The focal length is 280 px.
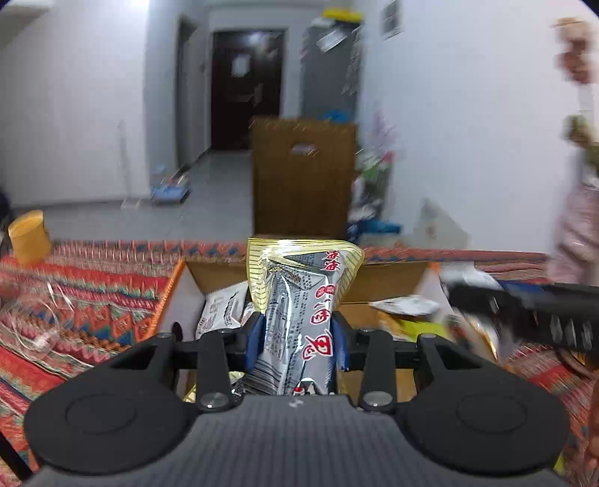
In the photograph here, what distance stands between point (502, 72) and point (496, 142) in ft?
0.928

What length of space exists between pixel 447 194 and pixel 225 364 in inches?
51.92

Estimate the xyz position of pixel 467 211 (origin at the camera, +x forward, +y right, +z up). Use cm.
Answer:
(99.6, 70.0, 15.7)

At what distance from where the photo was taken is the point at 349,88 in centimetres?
243.9

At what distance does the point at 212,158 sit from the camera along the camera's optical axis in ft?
13.182

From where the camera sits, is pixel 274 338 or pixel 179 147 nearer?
pixel 274 338

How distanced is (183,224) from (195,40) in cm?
281.1

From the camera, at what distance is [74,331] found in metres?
0.270

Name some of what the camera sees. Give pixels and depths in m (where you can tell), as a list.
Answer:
- small yellow cylindrical cup (29, 235)
- brown slatted wooden cabinet (304, 175): 0.997 m

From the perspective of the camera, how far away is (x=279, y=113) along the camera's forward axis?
4.094 m

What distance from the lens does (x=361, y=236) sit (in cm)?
156.9

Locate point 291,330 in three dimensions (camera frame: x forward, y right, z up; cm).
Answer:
(13.1, -0.3, -3.9)

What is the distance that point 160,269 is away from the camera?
407 mm

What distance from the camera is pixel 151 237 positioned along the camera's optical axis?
191.9 centimetres

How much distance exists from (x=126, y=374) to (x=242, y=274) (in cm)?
27.5

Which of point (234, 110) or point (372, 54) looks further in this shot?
point (234, 110)

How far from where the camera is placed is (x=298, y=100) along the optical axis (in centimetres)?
400.8

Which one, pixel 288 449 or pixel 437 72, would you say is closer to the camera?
pixel 288 449
